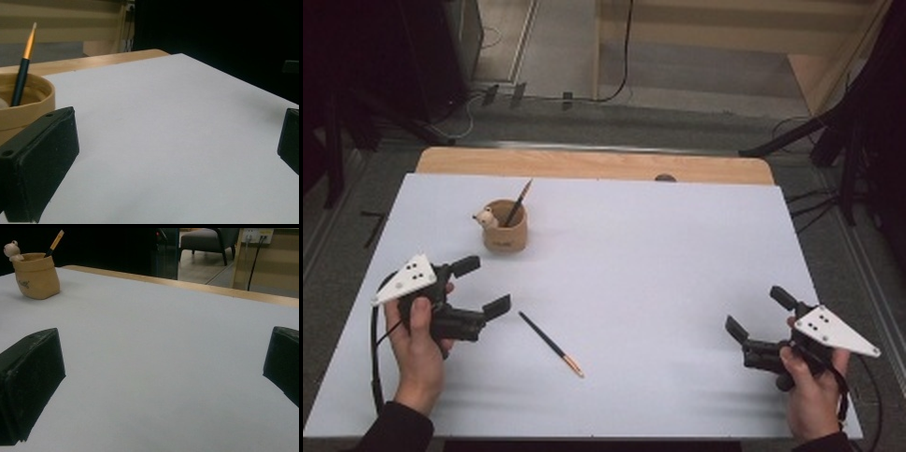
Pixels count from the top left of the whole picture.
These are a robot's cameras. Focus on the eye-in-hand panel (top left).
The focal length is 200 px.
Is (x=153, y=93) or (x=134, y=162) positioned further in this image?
(x=153, y=93)

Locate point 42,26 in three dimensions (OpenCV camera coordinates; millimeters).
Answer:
(-749, -600, 1432)

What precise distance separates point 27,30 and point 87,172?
1.518 m

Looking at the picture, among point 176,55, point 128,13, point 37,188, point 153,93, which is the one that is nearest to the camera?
point 37,188

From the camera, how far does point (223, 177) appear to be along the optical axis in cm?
24.9

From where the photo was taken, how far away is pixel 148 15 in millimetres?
1457

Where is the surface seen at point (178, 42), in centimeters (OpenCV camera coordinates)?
(20.2, -49.2, 141.9)

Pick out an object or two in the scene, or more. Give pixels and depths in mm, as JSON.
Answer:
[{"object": "holder", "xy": [3, 109], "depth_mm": 156}]

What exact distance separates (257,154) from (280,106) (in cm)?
23.7

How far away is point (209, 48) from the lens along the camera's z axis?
1.246 m

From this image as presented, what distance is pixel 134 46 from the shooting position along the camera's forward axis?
5.271ft

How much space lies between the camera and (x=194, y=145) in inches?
11.44

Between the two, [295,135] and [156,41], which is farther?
[156,41]

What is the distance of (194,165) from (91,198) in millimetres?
129

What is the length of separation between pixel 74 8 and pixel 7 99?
1.563m

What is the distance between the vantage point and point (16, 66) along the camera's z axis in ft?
1.367

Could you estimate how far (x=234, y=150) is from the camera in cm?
29.8

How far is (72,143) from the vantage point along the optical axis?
91 millimetres
